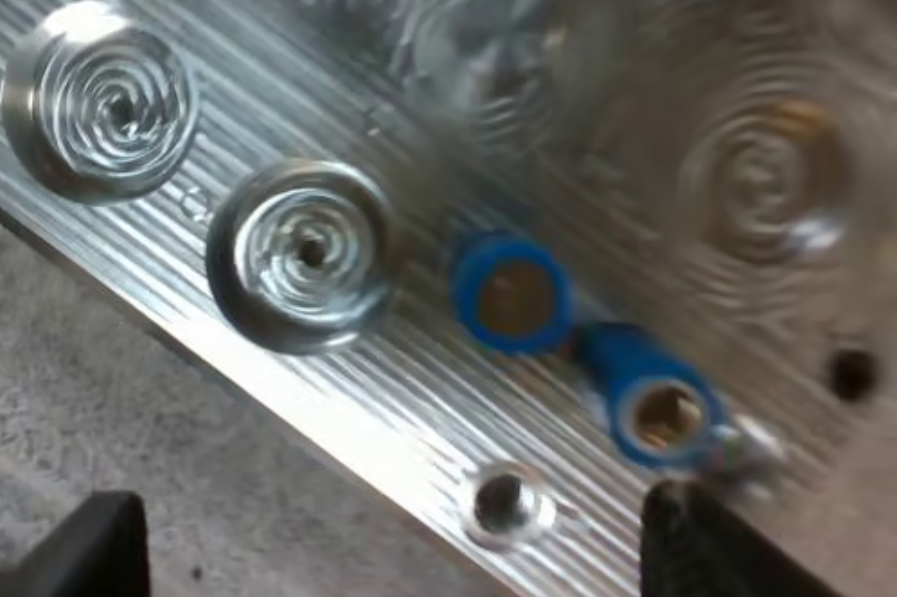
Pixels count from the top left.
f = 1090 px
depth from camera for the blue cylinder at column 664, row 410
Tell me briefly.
The blue cylinder at column 664, row 410 has a depth from the camera of 20.9 cm.
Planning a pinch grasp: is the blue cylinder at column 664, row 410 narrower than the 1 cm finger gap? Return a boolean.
false
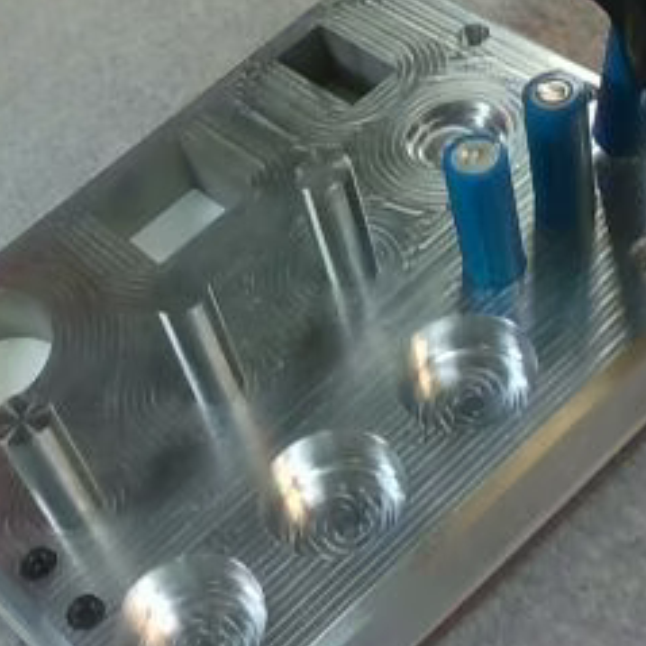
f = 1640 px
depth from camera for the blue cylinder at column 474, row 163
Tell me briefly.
The blue cylinder at column 474, row 163 has a depth from the camera of 43.1 cm.
